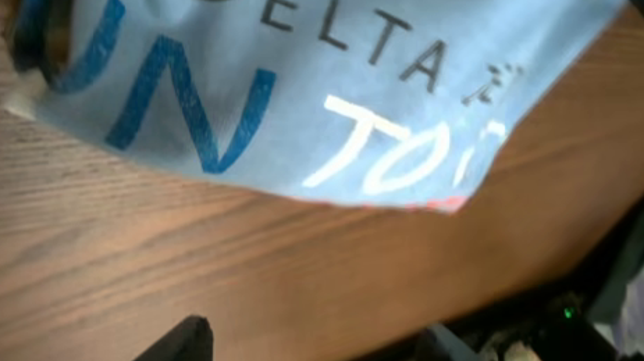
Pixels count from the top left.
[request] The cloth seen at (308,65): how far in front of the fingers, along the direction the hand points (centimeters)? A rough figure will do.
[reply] 5
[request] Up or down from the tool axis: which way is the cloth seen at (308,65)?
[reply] up
